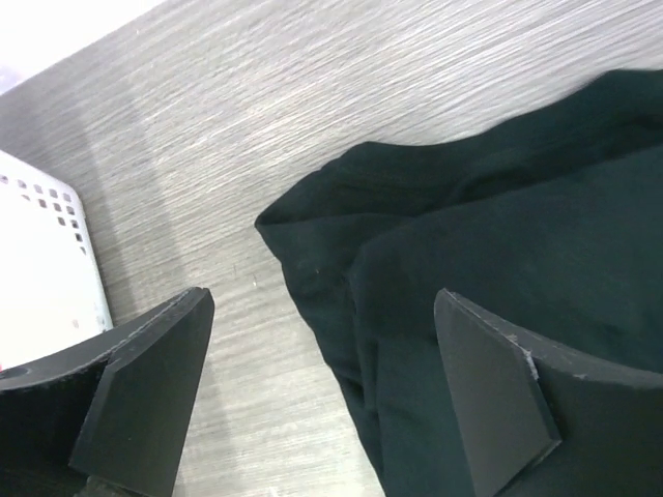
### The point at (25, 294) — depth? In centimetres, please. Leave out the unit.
22.7

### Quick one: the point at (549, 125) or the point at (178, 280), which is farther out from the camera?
point at (178, 280)

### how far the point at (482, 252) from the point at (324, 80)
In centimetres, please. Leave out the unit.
15.0

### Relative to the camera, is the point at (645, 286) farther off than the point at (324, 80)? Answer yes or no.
no

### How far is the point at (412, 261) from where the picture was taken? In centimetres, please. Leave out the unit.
23.6

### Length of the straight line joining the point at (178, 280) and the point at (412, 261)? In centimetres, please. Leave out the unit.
17.2

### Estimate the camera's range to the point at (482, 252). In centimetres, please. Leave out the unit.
22.5

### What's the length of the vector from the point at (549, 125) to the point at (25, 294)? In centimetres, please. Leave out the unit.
31.2

